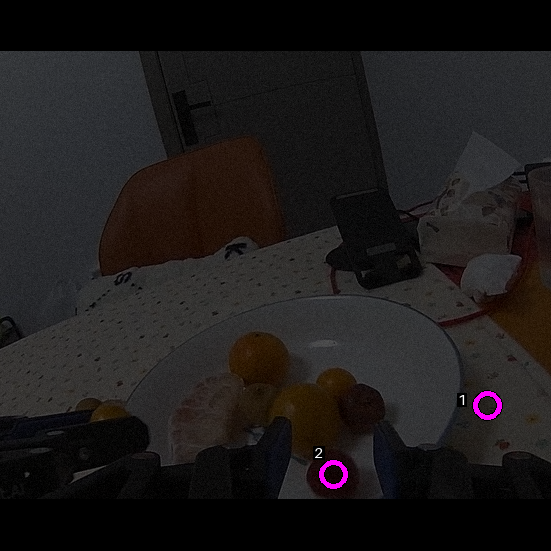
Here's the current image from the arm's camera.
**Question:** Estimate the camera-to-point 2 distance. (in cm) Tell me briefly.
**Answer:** Point 2 sits about 16.8 cm away.

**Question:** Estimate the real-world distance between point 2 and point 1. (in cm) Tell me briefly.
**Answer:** 10.3 cm

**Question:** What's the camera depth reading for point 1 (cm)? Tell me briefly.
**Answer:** Roughly 20.5 cm.

